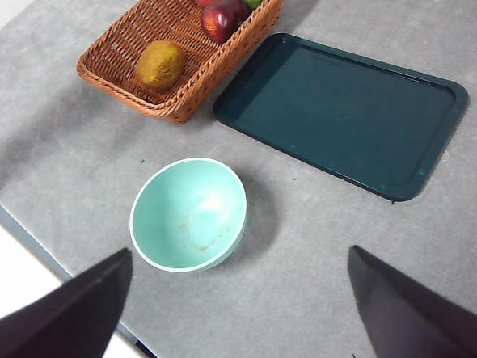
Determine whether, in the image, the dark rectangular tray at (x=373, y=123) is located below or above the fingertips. above
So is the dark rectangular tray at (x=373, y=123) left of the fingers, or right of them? right
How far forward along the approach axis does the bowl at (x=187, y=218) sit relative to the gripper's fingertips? approx. 0.258 m
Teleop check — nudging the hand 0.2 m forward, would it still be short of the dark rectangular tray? yes
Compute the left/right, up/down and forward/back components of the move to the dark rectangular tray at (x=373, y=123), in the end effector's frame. right 0.151 m, down 0.027 m, forward 0.302 m
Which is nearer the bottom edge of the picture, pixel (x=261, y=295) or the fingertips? pixel (x=261, y=295)
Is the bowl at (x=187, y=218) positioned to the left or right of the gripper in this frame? left
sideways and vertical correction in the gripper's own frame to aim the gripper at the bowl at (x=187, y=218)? left 0.059 m, down 0.126 m
